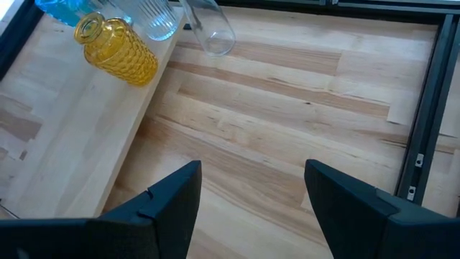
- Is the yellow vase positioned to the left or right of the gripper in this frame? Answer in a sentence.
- In this image, the yellow vase sits on the gripper's left.
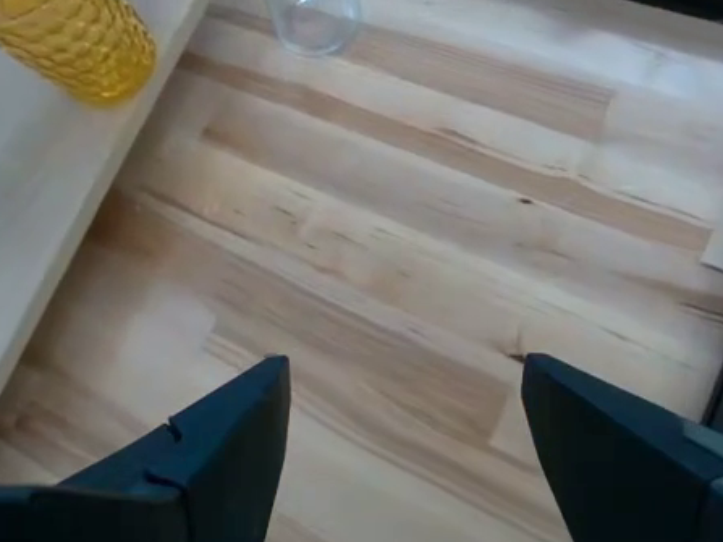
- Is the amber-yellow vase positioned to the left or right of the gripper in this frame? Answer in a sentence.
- In this image, the amber-yellow vase sits on the gripper's left.
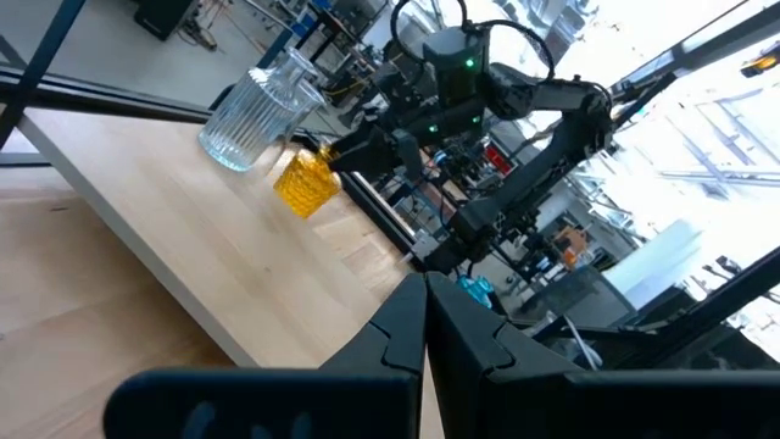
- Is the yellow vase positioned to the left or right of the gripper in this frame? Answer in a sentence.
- In this image, the yellow vase sits on the gripper's left.
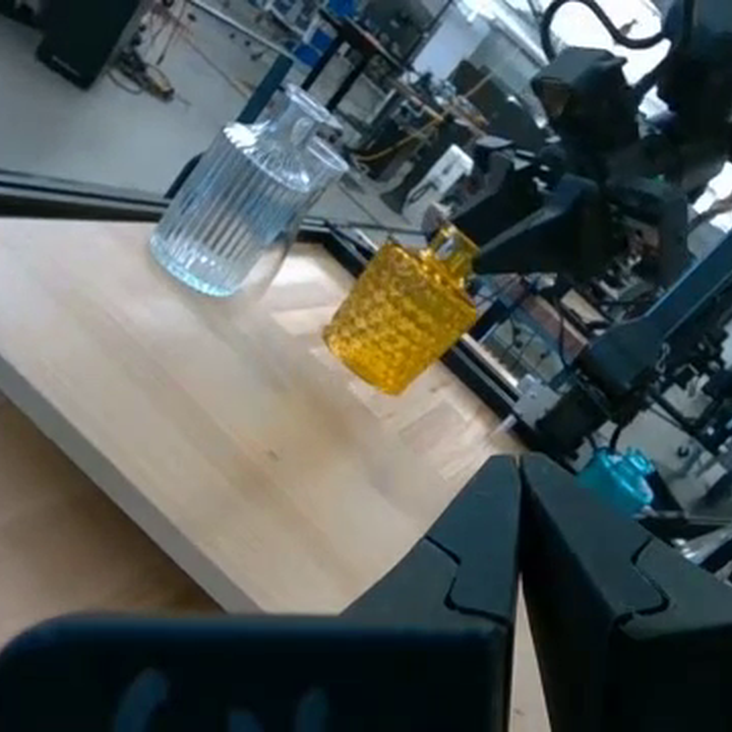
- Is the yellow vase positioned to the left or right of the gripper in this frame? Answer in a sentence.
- In this image, the yellow vase sits on the gripper's left.
